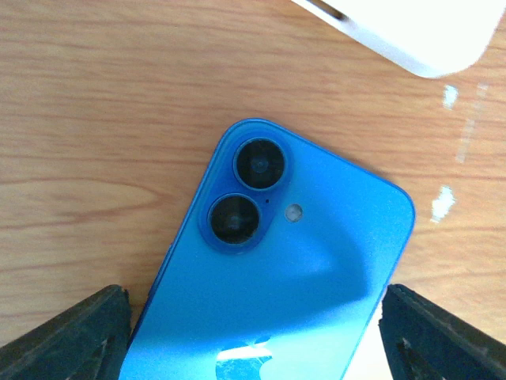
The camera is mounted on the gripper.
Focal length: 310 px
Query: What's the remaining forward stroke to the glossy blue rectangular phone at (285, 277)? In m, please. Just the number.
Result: 0.007
